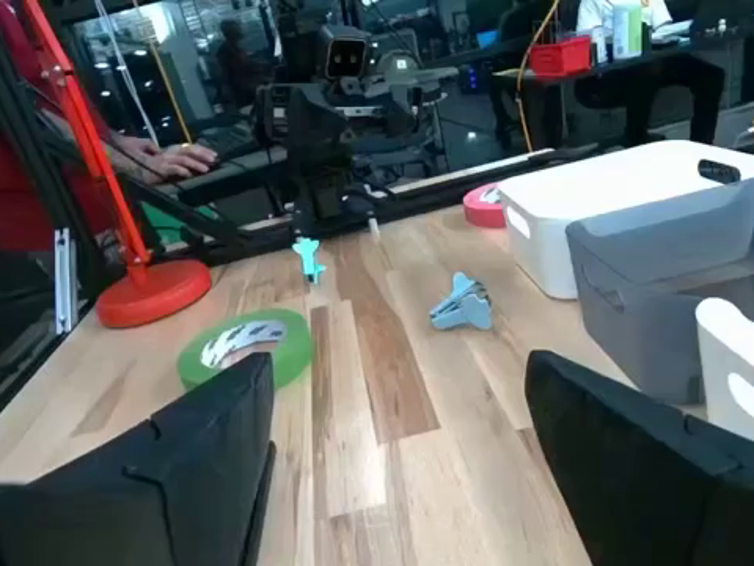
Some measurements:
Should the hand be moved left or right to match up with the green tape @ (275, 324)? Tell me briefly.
Confirmed: left.
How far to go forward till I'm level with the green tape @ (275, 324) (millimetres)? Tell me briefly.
349 mm forward.
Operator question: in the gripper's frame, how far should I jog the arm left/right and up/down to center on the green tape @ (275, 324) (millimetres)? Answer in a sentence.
It's 92 mm left and 153 mm down.
